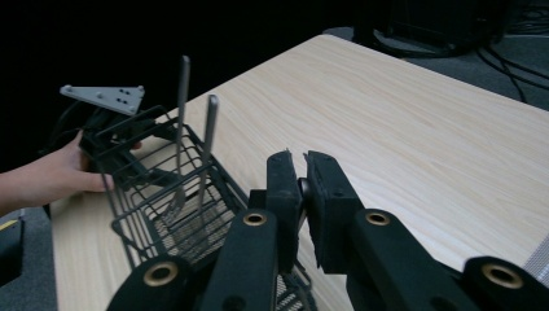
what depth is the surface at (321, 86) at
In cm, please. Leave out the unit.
49.1
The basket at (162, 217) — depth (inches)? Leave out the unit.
13.5
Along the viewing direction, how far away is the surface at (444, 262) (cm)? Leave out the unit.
26.0
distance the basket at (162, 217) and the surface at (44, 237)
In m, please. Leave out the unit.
1.259
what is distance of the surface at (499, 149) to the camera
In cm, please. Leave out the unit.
33.5
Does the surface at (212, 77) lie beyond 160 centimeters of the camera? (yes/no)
no
